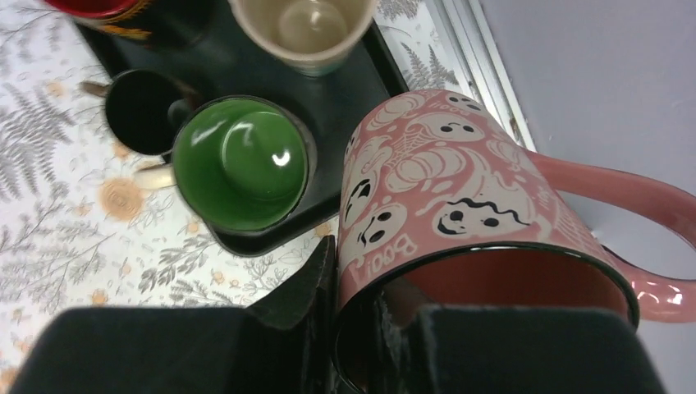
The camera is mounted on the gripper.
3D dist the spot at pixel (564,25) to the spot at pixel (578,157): 14 centimeters
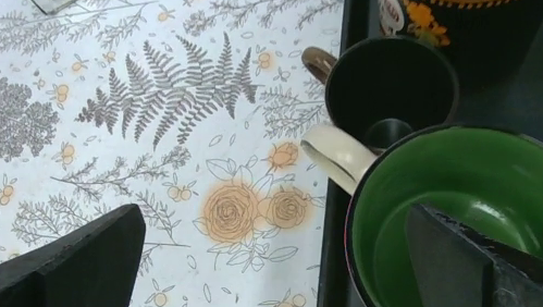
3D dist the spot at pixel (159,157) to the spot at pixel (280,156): 10 centimeters
